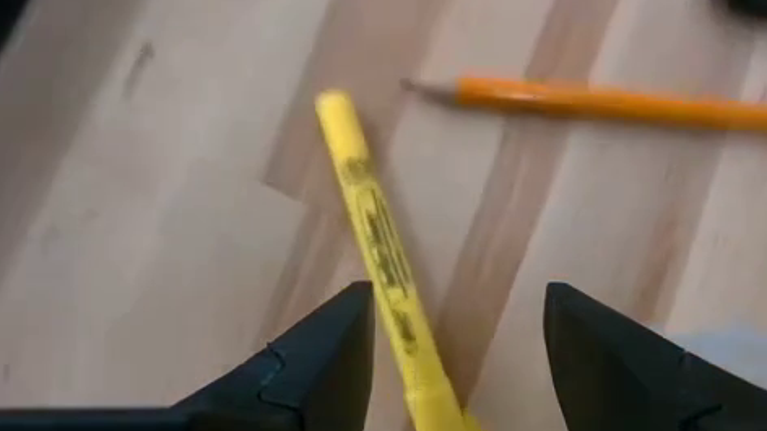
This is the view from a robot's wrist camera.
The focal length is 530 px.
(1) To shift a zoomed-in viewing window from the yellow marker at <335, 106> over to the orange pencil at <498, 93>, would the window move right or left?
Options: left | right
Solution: right
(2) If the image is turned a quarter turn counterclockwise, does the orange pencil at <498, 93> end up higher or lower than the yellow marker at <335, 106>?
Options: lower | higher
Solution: higher
